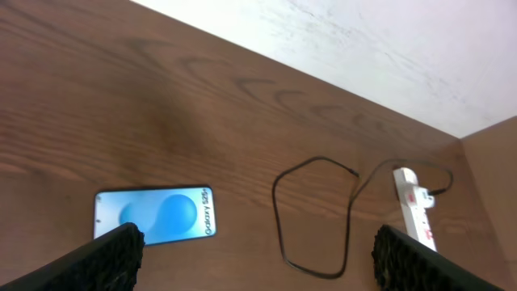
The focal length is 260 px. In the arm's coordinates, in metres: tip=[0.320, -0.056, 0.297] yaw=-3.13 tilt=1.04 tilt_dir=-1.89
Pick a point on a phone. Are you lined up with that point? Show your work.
Phone: at (171, 212)
Where the gripper would land if it went straight down: (140, 272)
Gap right in the picture ~ 0.026 m
Gap up in the picture ~ 0.077 m
Picture right, in the arm's axes = (cos(yaw), sin(yaw)) = (cos(-3.13), sin(-3.13)) = (-1.000, -0.012)
Picture up, in the arm's axes = (-sin(yaw), cos(yaw)) = (0.012, -1.000)
Move = gap right * picture right + gap up * picture up = 0.026 * (-1.000, -0.012) + 0.077 * (0.012, -1.000) = (-0.025, -0.077) m
Goal = tip + move = (0.320, -0.056) + (-0.025, -0.077) = (0.295, -0.133) m
Distance to move = sqrt((-0.025)**2 + (-0.077)**2) = 0.081 m
Lined up (within 0.02 m)? 0.081 >= 0.02, so no
